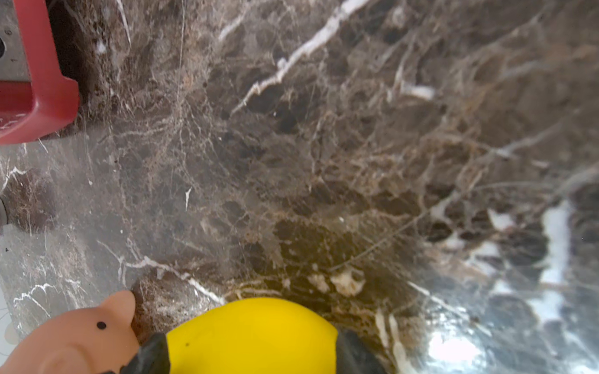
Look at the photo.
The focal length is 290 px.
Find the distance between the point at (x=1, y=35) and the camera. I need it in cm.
15.9 centimetres
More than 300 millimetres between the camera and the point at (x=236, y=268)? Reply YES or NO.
NO
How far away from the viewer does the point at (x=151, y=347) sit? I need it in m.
0.079 metres
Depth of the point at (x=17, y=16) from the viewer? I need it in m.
0.165 metres
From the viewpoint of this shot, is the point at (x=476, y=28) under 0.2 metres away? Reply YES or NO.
YES
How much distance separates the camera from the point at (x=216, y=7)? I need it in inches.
5.6 inches
